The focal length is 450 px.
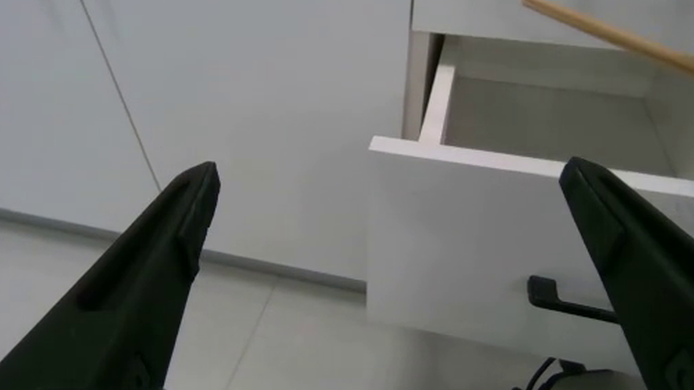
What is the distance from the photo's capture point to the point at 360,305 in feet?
2.636

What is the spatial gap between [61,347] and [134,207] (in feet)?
2.438

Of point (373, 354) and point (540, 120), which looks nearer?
point (540, 120)

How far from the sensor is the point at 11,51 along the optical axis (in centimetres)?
61.2

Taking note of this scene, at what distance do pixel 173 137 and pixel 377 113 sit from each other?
0.293 meters

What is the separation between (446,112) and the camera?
0.426 metres

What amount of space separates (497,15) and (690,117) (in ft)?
0.975

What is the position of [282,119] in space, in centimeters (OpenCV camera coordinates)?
(-8.0, -9.4, 56.9)

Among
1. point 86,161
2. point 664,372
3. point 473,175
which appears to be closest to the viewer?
point 664,372

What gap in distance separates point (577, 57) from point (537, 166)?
43.3 cm

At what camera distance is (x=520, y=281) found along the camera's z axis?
368 mm

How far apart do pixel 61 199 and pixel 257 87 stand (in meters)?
0.467

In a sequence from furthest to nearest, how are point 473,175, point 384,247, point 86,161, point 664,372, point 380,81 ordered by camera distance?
point 86,161 → point 380,81 → point 384,247 → point 473,175 → point 664,372

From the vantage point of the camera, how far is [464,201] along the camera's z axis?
33.1cm

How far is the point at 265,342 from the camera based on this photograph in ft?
2.522

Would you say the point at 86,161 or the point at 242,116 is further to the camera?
the point at 86,161

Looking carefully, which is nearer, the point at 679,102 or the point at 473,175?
the point at 473,175

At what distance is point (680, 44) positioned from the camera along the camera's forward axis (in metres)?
0.408

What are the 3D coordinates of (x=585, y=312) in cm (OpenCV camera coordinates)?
(18.5, 9.1, 34.4)

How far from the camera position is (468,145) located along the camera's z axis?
602 mm

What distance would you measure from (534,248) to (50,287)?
2.878ft

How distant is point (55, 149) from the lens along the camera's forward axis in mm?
709

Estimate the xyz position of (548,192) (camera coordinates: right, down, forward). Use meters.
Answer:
(0.138, -0.002, 0.308)
